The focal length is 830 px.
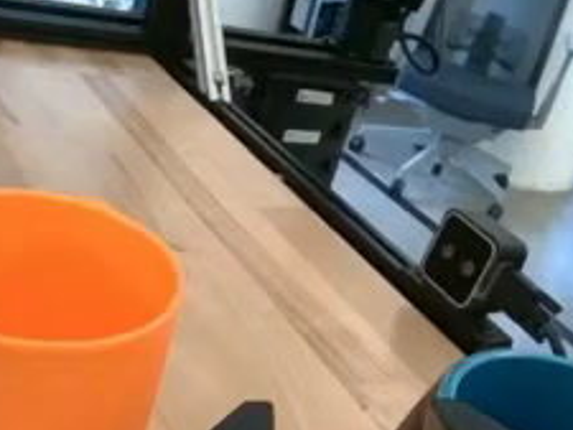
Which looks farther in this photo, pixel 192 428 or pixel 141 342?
pixel 192 428

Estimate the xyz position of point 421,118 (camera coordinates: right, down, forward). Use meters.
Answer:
(0.591, -0.418, 3.689)

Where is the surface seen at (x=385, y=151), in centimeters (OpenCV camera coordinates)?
(42.6, -26.8, 361.0)

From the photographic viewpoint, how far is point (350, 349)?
0.416 metres

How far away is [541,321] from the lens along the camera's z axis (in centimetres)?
44.1

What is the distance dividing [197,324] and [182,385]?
5.0 cm

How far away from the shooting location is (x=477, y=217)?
46.4 cm

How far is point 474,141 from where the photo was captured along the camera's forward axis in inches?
139.46

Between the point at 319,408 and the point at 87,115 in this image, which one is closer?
the point at 319,408

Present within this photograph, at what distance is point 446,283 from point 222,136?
0.822 feet

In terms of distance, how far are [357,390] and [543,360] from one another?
0.166 metres

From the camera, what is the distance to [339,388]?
15.02 inches

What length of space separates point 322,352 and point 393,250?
0.140 meters

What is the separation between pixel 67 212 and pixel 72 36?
20.01 inches

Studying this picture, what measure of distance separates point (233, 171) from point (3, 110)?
163mm

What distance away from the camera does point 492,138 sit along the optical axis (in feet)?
11.627

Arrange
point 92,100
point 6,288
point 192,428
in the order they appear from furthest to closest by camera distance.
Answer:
1. point 92,100
2. point 192,428
3. point 6,288

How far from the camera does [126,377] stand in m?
0.222

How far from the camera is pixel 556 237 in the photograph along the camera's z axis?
10.173 feet

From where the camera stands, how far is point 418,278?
0.493 meters

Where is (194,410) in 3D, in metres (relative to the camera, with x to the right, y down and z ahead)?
(-0.038, 0.082, 0.337)

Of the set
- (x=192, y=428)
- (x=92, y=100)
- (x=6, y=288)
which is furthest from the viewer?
(x=92, y=100)

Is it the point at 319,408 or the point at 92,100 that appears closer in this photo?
the point at 319,408
